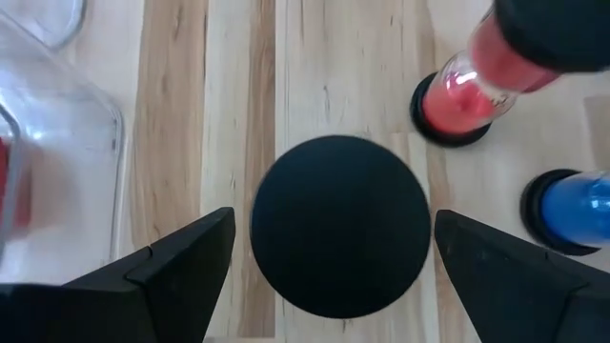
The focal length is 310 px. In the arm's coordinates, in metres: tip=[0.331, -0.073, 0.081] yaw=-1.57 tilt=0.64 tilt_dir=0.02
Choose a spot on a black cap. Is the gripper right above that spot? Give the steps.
Black cap: at (340, 224)
Going straight down, the gripper lands at: (335, 227)
Gap right in the picture: about -0.001 m
Gap up in the picture: about -0.003 m
Picture right, in the arm's axes = (cos(yaw), sin(yaw)) = (cos(-1.57), sin(-1.57)) = (0.001, -1.000)
Picture up, in the arm's axes = (-sin(yaw), cos(yaw)) = (1.000, 0.001)
Move = gap right * picture right + gap up * picture up = -0.001 * (0.001, -1.000) + (-0.003) * (1.000, 0.001) = (-0.003, 0.001) m
Goal = tip + move = (0.331, -0.073) + (-0.003, 0.001) = (0.328, -0.072) m
Length of the move = sqrt((-0.003)^2 + 0.001^2) = 0.003 m
Lined up (within 0.02 m)? 0.003 < 0.02, so yes
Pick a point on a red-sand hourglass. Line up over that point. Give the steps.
Red-sand hourglass: at (457, 95)
Going straight down, the gripper lands at: (335, 227)
Gap right in the picture: about 0.060 m
Gap up in the picture: about 0.062 m
Picture right, in the arm's axes = (cos(yaw), sin(yaw)) = (cos(-1.57), sin(-1.57)) = (0.001, -1.000)
Picture up, in the arm's axes = (-sin(yaw), cos(yaw)) = (1.000, 0.001)
Move = gap right * picture right + gap up * picture up = 0.060 * (0.001, -1.000) + 0.062 * (1.000, 0.001) = (0.062, -0.060) m
Goal = tip + move = (0.331, -0.073) + (0.062, -0.060) = (0.393, -0.133) m
Length of the move = sqrt(0.062^2 + (-0.060)^2) = 0.086 m
Lined up before the move (within 0.02 m)? 0.086 >= 0.02, so no
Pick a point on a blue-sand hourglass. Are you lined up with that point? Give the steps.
Blue-sand hourglass: at (572, 204)
Going straight down, the gripper lands at: (335, 227)
Gap right in the picture: about 0.116 m
Gap up in the picture: about 0.014 m
Picture right, in the arm's axes = (cos(yaw), sin(yaw)) = (cos(-1.57), sin(-1.57)) = (0.001, -1.000)
Picture up, in the arm's axes = (-sin(yaw), cos(yaw)) = (1.000, 0.001)
Move = gap right * picture right + gap up * picture up = 0.116 * (0.001, -1.000) + 0.014 * (1.000, 0.001) = (0.014, -0.116) m
Goal = tip + move = (0.331, -0.073) + (0.014, -0.116) = (0.345, -0.189) m
Length of the move = sqrt(0.014^2 + (-0.116)^2) = 0.117 m
Lined up (within 0.02 m)? 0.117 >= 0.02, so no
